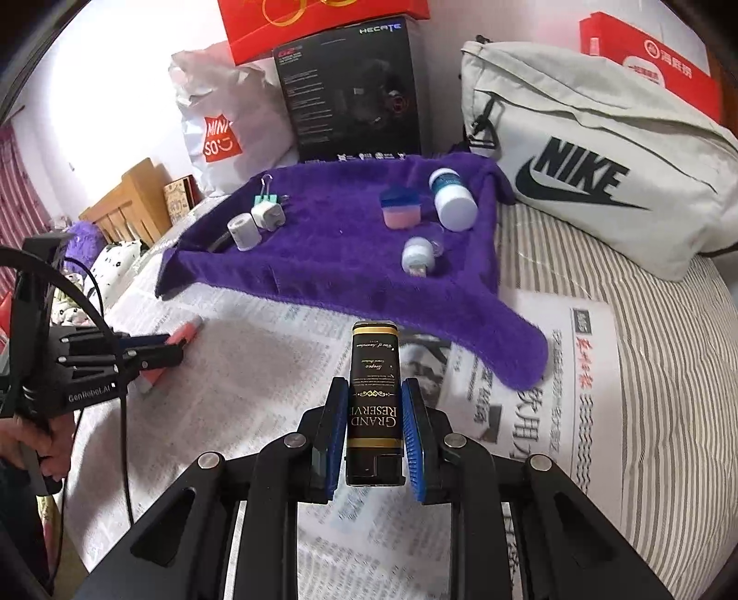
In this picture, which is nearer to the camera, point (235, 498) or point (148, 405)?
point (235, 498)

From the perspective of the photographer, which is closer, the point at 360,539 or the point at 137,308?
the point at 360,539

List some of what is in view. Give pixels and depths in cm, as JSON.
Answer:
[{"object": "black bottle", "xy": [372, 397], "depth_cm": 11.5}]

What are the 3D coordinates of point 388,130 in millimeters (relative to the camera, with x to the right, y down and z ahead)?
(19, -261, 344)

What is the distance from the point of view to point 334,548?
0.314 ft

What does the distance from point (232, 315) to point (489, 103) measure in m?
0.33

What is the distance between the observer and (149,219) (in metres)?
0.69

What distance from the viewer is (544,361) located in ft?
0.43

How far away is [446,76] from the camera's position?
0.32 metres

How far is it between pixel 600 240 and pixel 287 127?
477mm

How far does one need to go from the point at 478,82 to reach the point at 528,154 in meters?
0.10

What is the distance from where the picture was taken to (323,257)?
0.802 feet

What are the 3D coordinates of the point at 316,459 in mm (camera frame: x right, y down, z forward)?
(-17, 41, 72)

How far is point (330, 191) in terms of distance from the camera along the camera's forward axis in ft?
1.12

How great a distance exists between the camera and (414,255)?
7.68 inches

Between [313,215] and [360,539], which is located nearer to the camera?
[360,539]

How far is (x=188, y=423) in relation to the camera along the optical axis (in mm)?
154

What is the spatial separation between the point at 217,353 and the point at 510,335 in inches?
8.04
